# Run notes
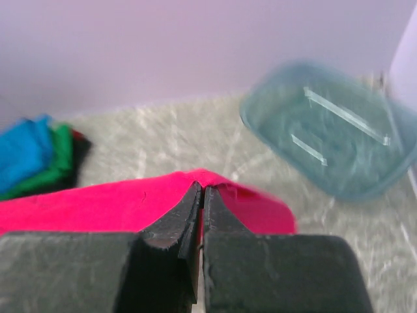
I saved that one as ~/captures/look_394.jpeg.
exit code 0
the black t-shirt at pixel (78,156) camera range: 772 mm.
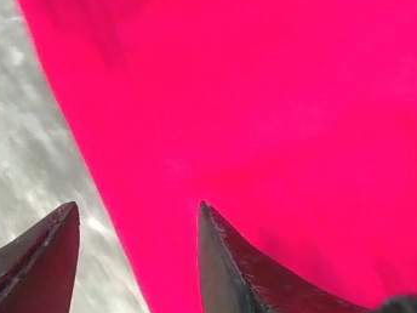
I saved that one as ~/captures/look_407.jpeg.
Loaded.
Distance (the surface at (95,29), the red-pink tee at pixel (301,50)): 95 mm.
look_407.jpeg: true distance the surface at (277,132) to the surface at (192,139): 37 mm.
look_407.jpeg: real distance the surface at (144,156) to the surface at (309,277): 86 mm.
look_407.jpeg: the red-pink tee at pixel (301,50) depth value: 183 mm.
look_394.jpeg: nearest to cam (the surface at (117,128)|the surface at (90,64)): The surface at (90,64).
